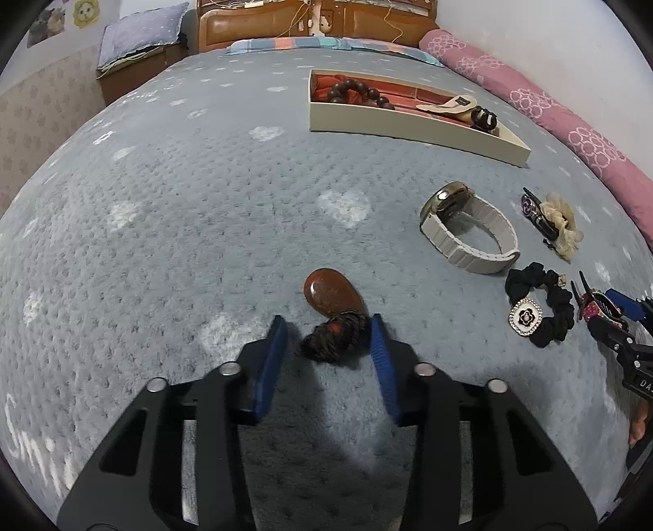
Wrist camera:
real distance the spot at pixel (x=375, y=110) to the spot at pixel (x=132, y=121) = 44cm
real distance the spot at pixel (x=500, y=236) to the spot at pixel (x=522, y=234) = 5cm
real distance the spot at pixel (x=486, y=198) to the spot at pixel (x=483, y=179) = 4cm
viewer distance to the spot at pixel (x=338, y=412) = 10cm
lens-to-spot at pixel (x=375, y=110) distance = 24cm
